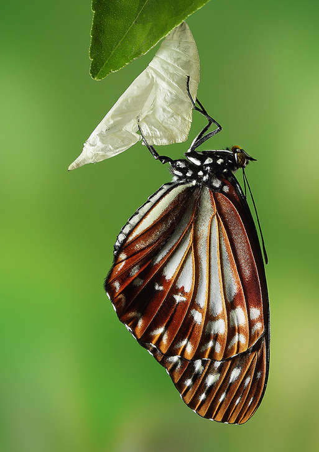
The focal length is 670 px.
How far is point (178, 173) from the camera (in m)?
0.130
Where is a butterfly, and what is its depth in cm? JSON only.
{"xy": [199, 281], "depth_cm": 12.7}
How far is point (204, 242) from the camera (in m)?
0.127
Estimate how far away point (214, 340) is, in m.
0.129
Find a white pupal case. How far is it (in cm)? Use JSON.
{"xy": [150, 102], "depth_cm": 10.2}
